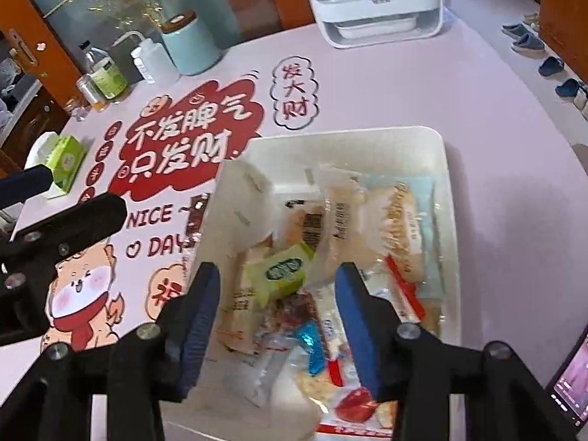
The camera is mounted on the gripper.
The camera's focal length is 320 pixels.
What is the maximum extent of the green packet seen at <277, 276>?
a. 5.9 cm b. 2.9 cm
a
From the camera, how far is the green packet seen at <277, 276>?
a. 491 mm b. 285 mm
b
